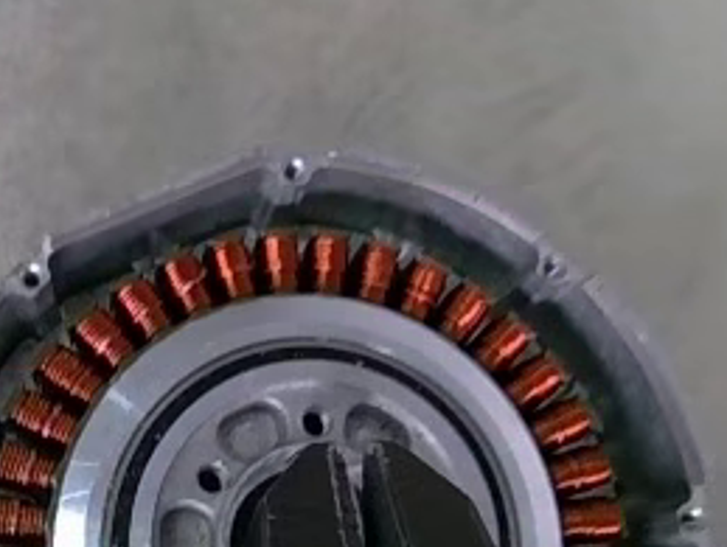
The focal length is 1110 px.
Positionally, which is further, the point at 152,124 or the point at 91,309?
the point at 152,124

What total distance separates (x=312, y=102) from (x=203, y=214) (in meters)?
0.043

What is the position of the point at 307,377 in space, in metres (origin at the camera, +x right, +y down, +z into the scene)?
(-0.007, 0.012, 0.130)

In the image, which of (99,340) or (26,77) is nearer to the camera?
(99,340)

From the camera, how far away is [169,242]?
0.444 feet

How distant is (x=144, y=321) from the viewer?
0.423 ft

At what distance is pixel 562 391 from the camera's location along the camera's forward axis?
139 millimetres

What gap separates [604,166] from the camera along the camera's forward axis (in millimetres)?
180

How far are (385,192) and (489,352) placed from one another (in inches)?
0.92

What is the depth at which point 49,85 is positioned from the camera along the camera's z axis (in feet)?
0.534

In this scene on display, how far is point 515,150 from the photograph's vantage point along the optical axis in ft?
0.582

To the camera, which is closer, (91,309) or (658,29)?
(91,309)

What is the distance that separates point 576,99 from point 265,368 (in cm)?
8.0

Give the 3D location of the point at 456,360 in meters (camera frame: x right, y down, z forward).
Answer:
(0.011, 0.010, 0.134)

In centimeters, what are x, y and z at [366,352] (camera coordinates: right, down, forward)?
(0.0, 0.9, 13.3)

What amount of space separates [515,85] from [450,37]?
1.3 centimetres

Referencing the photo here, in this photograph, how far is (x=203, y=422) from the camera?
0.409ft

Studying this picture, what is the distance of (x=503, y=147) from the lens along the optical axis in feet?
0.581

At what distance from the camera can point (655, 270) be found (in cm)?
17.6

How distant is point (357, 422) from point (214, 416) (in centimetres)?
1.7

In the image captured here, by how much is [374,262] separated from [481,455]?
0.087 feet
